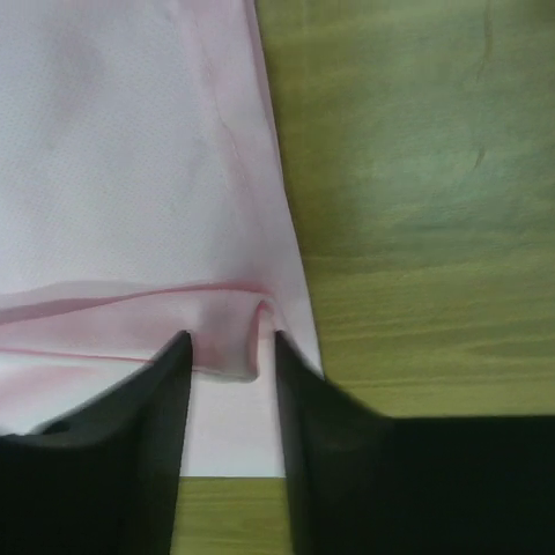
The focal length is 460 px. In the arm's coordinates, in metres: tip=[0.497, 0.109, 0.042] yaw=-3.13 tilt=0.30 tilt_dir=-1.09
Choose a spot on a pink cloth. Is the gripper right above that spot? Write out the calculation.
Pink cloth: at (82, 207)
Where the gripper would land: (240, 302)
Gap right in the image: about -0.053 m
Gap up in the image: about 0.035 m
Image right, in the arm's axes = (cos(yaw), sin(yaw)) = (cos(-3.13), sin(-3.13)) = (-1.000, -0.012)
Image up, in the arm's axes = (-sin(yaw), cos(yaw)) = (0.012, -1.000)
Move = gap right * image right + gap up * image up = -0.053 * (-1.000, -0.012) + 0.035 * (0.012, -1.000) = (0.053, -0.034) m
New position = tip + move = (0.497, 0.109) + (0.053, -0.034) = (0.550, 0.075) m
Distance to move = sqrt(0.053^2 + (-0.034)^2) = 0.063 m
Lined up (within 0.02 m)? 0.063 >= 0.02, so no
